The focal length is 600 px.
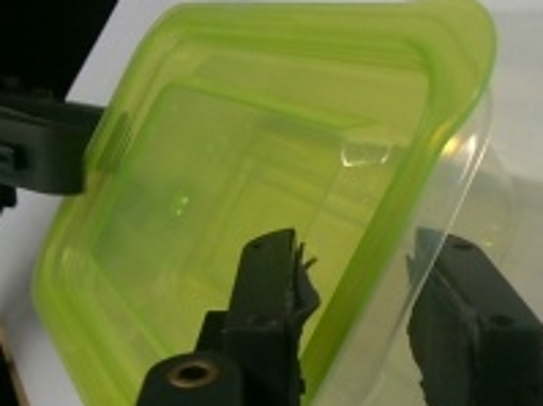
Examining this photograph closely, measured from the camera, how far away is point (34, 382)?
304 mm

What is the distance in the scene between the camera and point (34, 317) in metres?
0.333

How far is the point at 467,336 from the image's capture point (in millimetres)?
70

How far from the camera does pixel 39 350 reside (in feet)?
1.029

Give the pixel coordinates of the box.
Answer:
[276,194]

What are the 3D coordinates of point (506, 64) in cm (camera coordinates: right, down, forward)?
(6.2, -3.6, 15.5)

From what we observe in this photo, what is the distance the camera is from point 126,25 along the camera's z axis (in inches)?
15.56

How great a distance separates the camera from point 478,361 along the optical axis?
0.223 ft

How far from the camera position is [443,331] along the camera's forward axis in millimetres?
80

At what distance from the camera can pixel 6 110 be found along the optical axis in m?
0.238

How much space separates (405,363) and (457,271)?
0.216ft

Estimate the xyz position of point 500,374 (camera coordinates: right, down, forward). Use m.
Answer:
(0.027, 0.021, 0.068)

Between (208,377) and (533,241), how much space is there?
0.090 m

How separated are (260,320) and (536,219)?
0.084 meters
